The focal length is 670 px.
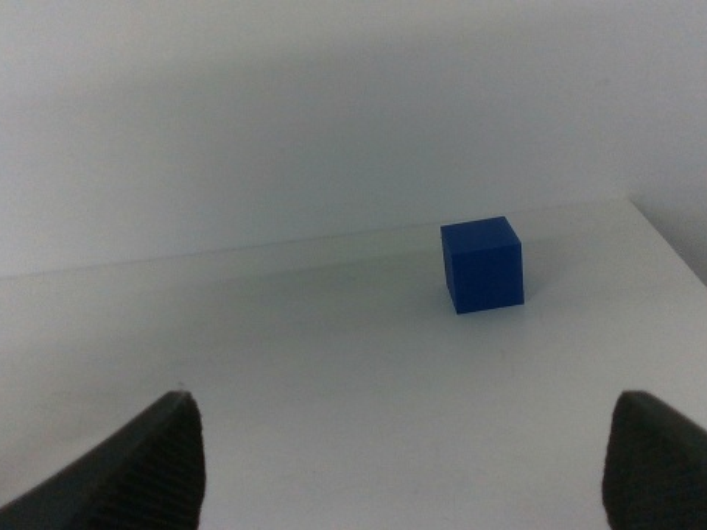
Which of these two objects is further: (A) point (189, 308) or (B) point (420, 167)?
(B) point (420, 167)

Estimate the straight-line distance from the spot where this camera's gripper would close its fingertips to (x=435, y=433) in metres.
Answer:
0.281

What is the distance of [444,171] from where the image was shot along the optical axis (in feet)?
2.074

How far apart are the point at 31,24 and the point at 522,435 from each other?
518mm

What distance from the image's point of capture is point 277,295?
568 mm

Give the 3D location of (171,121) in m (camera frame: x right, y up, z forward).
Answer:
(-0.166, 0.132, 0.616)

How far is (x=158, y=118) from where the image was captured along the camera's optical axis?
2.018 feet

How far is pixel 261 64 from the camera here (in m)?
0.590

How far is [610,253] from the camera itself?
1.803ft

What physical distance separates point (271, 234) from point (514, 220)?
0.239 metres

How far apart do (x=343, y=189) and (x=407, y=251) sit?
9.1cm

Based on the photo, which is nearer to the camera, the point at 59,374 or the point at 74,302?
the point at 59,374

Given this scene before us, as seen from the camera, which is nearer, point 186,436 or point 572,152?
point 186,436

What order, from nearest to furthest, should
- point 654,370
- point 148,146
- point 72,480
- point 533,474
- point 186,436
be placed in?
point 72,480 → point 186,436 → point 533,474 → point 654,370 → point 148,146

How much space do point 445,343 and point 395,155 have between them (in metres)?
0.225

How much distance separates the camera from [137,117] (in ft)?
2.017

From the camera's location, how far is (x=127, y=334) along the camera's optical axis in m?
0.539

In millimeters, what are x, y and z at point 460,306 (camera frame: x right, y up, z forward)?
(79, -31, 493)

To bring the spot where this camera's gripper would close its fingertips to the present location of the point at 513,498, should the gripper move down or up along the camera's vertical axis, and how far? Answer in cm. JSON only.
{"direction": "down", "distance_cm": 8.8}

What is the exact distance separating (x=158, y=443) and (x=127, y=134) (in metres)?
0.574

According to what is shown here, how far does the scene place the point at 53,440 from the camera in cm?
42.9

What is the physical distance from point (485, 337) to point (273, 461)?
0.566ft

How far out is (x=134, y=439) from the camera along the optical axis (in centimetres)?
9.6

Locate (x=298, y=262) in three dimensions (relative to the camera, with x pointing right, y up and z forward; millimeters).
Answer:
(-51, 2, 619)

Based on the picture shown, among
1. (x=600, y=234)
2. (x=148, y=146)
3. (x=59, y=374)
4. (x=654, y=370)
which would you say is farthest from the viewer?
(x=148, y=146)

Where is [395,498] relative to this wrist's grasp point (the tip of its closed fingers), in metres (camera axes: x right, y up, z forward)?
(0.013, -0.091, 0.232)

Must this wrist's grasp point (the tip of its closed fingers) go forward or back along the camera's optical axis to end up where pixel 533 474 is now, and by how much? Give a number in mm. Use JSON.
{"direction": "forward", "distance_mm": 234}
